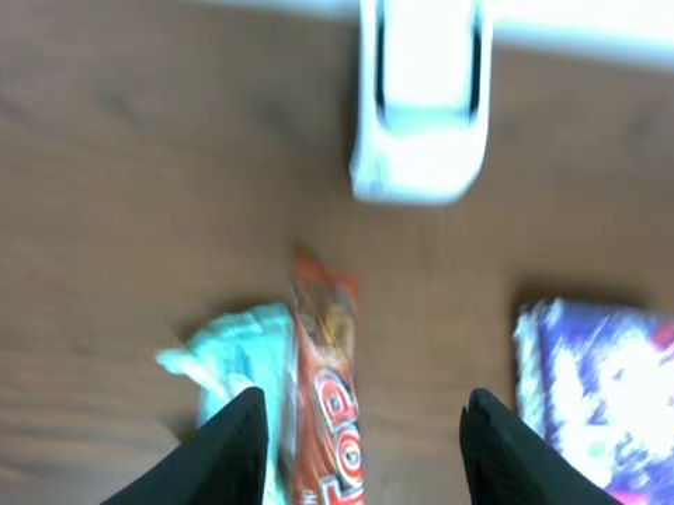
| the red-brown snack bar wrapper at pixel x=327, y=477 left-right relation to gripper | left |
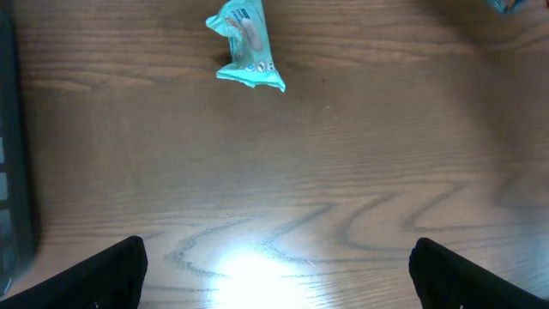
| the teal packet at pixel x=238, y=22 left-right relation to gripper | left |
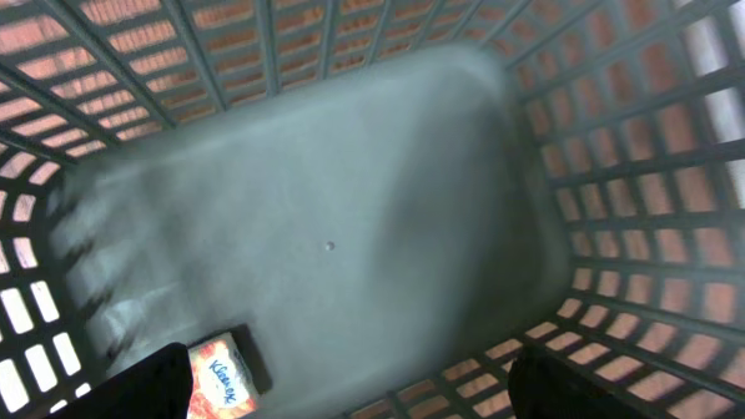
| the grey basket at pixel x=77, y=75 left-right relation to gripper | left |
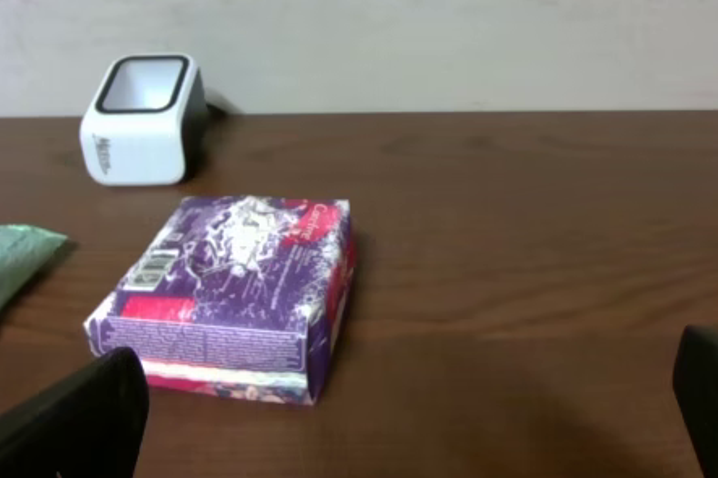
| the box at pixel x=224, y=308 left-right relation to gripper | left |
